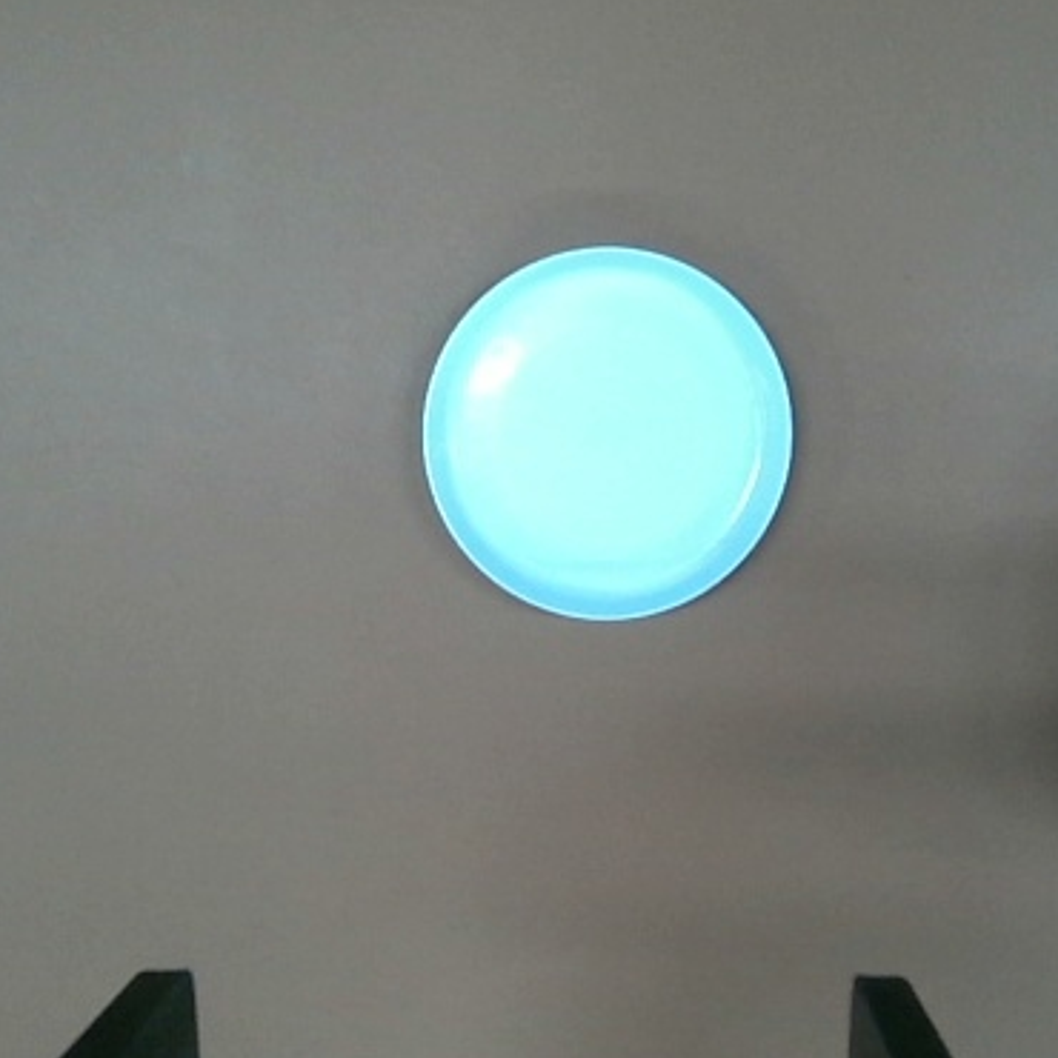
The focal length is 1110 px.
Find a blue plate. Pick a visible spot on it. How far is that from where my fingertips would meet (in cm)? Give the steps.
Where the fingertips would meet: pixel (522, 1037), depth ≈ 16.4 cm
Blue plate: pixel (604, 404), depth ≈ 57.1 cm
Forward = object depth - fingertip depth = 57.1 - 16.4 = 40.7 cm
Right of the fingertips ≈ 1.7 cm
Down from the fingertips ≈ -17.2 cm
Distance = √(forward² + right² + down²) = √(40.7² + 1.7² + (-17.2)²) = 44.2 cm
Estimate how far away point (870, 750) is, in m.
0.604
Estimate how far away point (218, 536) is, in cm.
59.1
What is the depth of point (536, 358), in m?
0.567
